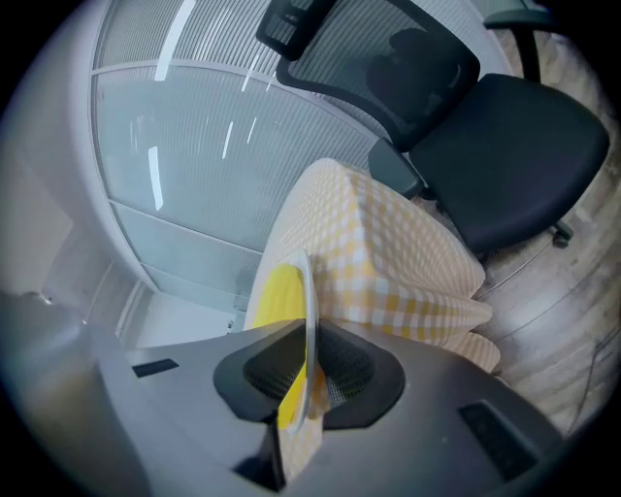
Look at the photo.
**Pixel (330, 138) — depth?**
About 589 mm.

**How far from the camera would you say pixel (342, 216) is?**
About 150 mm.

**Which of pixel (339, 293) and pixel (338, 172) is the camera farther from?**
Pixel (338, 172).

